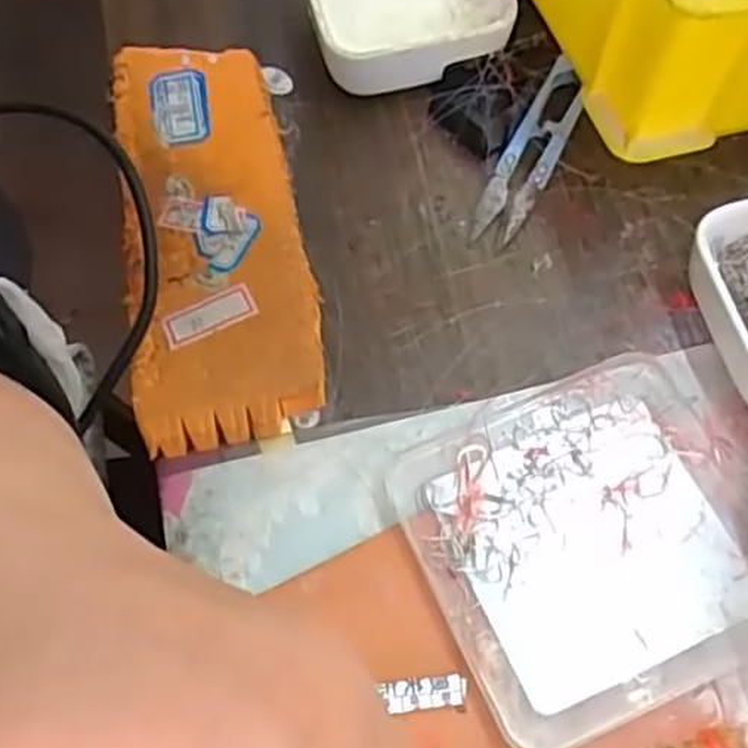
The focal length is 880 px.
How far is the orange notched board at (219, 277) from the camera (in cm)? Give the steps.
Edge pixels: (206, 50), (231, 445)
Actual size ≈ 15.7 cm
Size in the image = √((231 - 206)² + (445 - 50)²) = 396 px
Distance from the camera = focal length · actual size / size in the image = 880 · 15.7 / 396 = 34.9 cm
